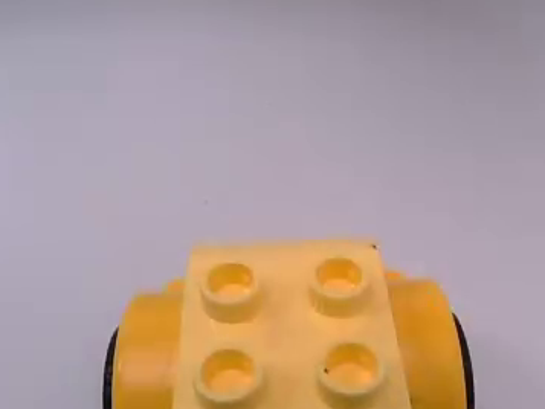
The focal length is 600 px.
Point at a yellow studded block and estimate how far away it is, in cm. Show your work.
Location: (293, 405)
Endpoints: (175, 378), (403, 366)
Size in the image = √((403 - 175)² + (378 - 366)²) = 228 px
Physical size ≈ 3.1 cm
Distance = focal length × physical size / size in the image = 600 × 3.1 / 228 = 8.2 cm
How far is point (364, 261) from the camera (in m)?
0.093
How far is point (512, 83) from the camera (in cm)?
19.9
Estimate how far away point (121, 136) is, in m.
0.180
